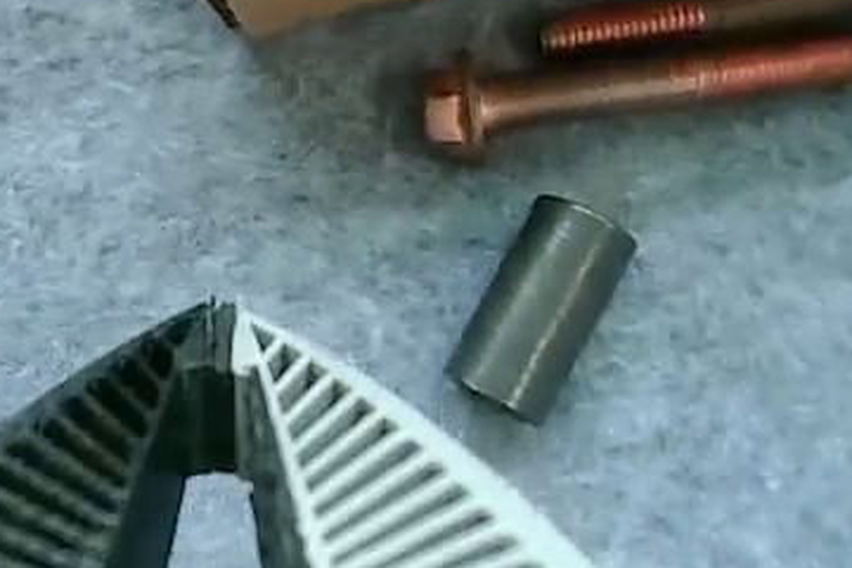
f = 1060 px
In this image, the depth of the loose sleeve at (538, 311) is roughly 16.5 centimetres.
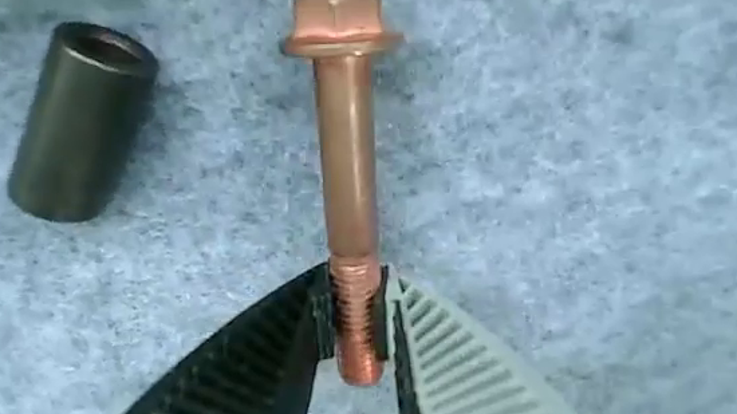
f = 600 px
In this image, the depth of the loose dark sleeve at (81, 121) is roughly 10.4 centimetres.
